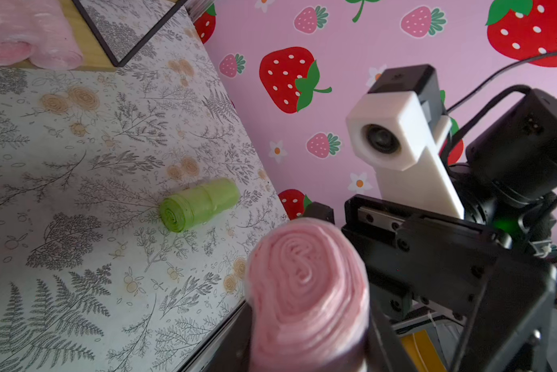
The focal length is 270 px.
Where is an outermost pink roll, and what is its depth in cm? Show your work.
Pixel: (307, 277)
Edges: (247, 300), (368, 300)
Size in pixels = 368 − 247 = 121 px
True size ≈ 3.7 cm
Distance = focal length × true size / size in pixels = 270 × 3.7 / 121 = 8.3 cm
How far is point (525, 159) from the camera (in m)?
0.165
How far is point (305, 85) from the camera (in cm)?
70.8
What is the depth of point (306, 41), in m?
0.697
